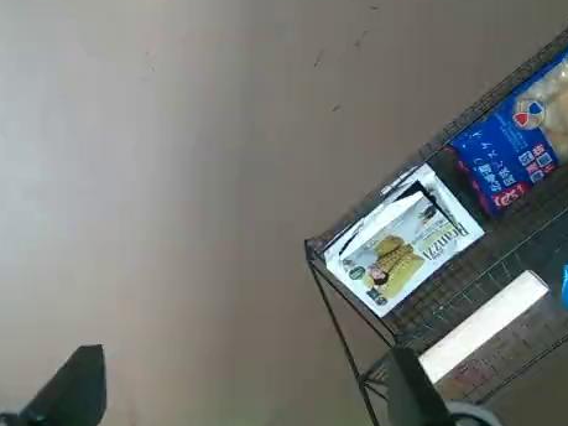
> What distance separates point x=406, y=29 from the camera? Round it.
52 cm
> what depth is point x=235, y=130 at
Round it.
56 cm
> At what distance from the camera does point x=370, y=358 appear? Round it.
64 cm
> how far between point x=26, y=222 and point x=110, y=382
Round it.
24 cm
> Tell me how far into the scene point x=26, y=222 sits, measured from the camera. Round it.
59 cm
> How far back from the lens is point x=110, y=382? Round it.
65 cm
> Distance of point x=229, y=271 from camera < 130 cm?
yep
